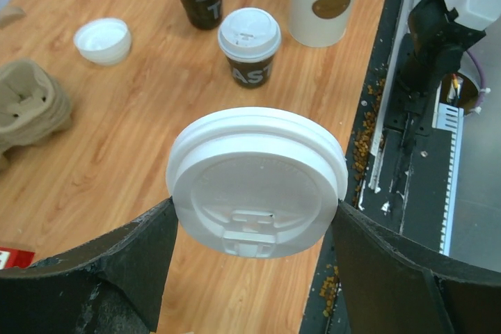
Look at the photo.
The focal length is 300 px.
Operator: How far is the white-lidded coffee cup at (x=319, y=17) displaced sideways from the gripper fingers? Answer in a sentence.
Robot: I need to move sideways to line up with the white-lidded coffee cup at (x=319, y=17), and the move is 0.097 metres right.
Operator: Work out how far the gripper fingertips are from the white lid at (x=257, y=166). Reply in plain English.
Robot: Straight-line range from the fingertips to the white lid at (x=257, y=166): 0.035 metres.
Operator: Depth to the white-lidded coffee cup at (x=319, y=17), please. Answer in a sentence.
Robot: The white-lidded coffee cup at (x=319, y=17) has a depth from the camera of 0.476 metres.
